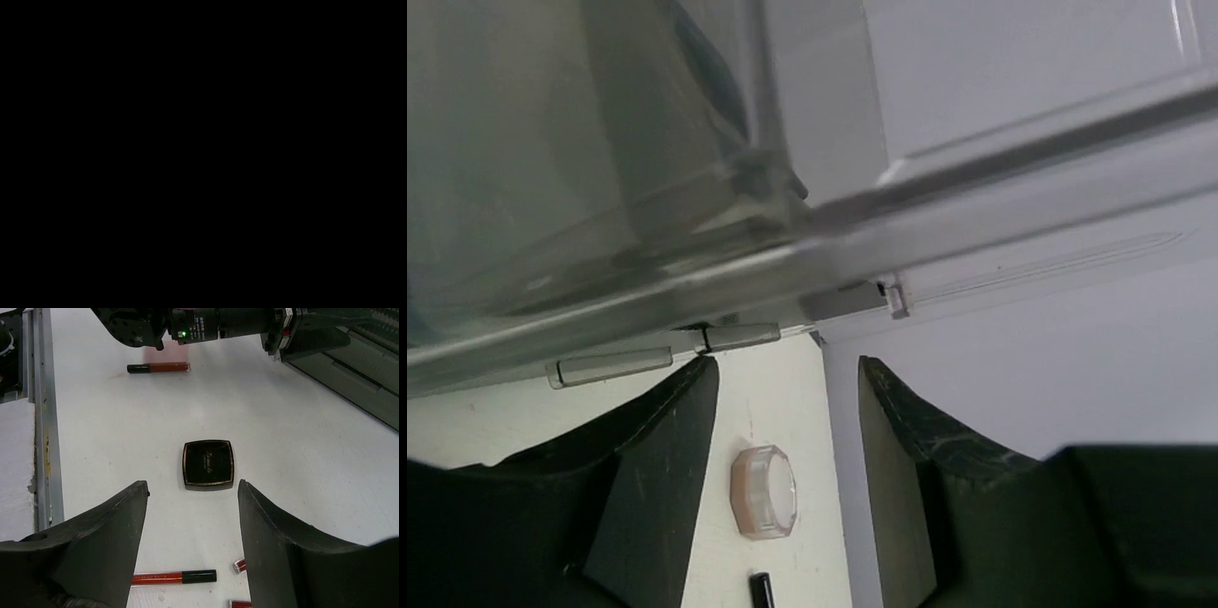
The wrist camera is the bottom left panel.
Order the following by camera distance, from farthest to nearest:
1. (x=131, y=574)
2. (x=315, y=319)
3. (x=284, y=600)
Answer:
1. (x=315, y=319)
2. (x=131, y=574)
3. (x=284, y=600)

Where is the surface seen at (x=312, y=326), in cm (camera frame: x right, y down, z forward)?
(11.7, -13.5, 28.2)

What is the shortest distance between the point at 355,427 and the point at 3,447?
20.20 inches

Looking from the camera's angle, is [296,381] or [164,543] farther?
[296,381]

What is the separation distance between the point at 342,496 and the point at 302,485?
0.165ft

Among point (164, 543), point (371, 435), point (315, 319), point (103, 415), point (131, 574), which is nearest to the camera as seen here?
point (131, 574)

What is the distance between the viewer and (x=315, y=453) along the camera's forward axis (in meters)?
0.38

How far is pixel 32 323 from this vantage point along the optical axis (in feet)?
1.81

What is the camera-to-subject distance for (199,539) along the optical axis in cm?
33.5

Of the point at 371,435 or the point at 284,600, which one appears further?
the point at 371,435

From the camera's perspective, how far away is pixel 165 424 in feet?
1.36

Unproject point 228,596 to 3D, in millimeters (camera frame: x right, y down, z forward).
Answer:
(32, 152, 304)

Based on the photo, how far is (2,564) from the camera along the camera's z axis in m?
0.05

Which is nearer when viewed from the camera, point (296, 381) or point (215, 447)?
point (215, 447)

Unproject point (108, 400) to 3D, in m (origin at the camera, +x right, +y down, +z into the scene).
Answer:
(-0.144, -0.090, 0.442)

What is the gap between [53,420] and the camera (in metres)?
0.43

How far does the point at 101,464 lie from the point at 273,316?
0.934 feet

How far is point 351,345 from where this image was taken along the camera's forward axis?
0.35 meters

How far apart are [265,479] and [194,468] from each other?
0.313 feet

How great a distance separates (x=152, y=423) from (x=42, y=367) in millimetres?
246

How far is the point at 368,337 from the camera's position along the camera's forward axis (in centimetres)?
32.6

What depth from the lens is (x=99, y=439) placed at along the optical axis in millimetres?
410

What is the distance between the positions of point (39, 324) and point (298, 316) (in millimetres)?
513
